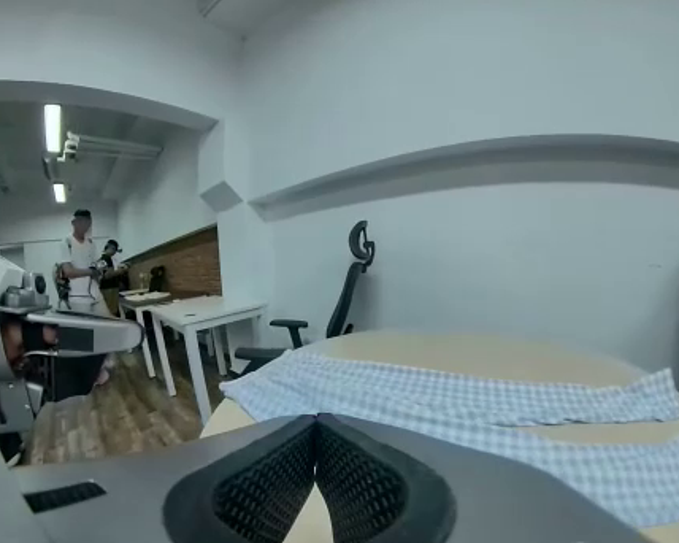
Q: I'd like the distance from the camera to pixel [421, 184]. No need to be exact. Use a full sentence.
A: Pixel [421, 184] appears at a camera distance of 46 in.
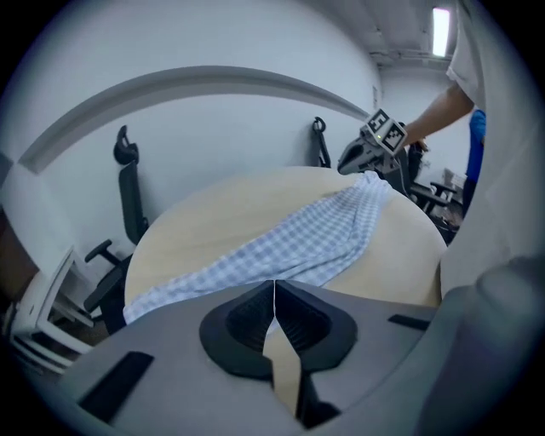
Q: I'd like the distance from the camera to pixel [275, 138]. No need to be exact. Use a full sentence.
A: Pixel [275, 138] appears at a camera distance of 44 in.
